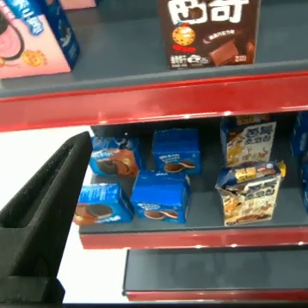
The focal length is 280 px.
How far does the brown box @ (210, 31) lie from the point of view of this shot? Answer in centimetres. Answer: 22.1
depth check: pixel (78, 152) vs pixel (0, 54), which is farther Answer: pixel (0, 54)
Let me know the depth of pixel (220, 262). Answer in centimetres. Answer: 88.1
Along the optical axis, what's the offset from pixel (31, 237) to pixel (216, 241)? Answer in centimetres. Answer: 50.9
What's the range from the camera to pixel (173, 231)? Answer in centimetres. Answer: 59.3
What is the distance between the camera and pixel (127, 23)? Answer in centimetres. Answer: 34.6
